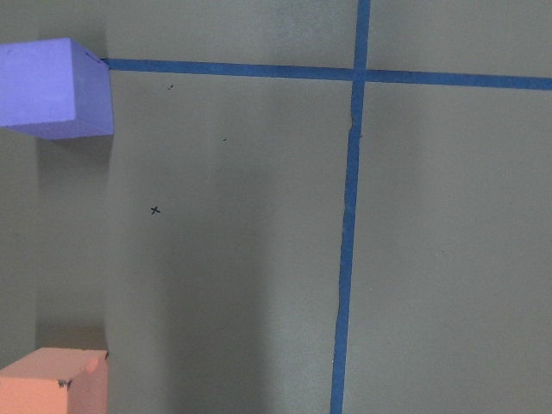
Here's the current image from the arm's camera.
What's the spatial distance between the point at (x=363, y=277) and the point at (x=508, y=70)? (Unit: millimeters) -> 209 millimeters
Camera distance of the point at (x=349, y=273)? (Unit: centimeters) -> 33.5 centimeters
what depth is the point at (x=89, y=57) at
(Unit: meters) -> 0.310 meters
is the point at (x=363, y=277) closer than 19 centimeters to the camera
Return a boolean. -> false
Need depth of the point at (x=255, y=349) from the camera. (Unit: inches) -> 13.4 inches
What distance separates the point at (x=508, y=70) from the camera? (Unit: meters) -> 0.328 meters
